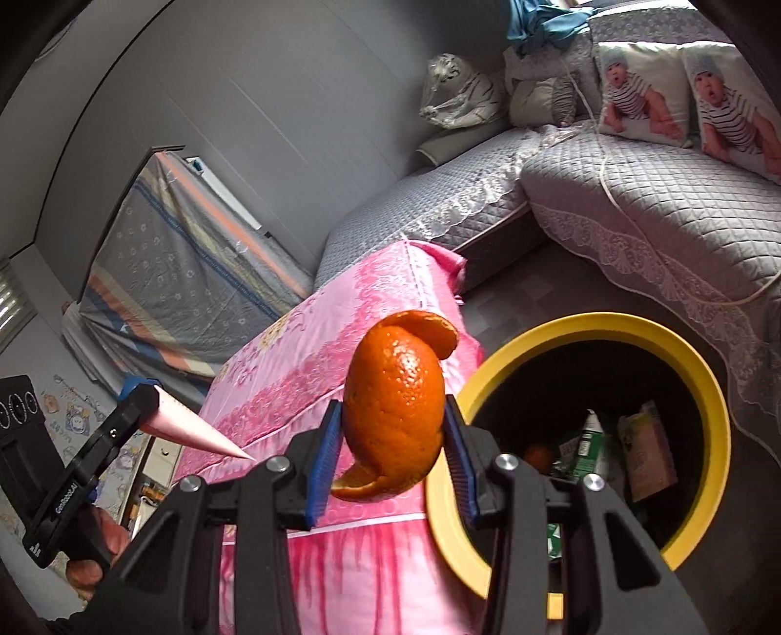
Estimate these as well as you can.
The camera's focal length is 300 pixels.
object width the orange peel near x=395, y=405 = 4 centimetres
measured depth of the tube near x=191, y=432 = 15 centimetres
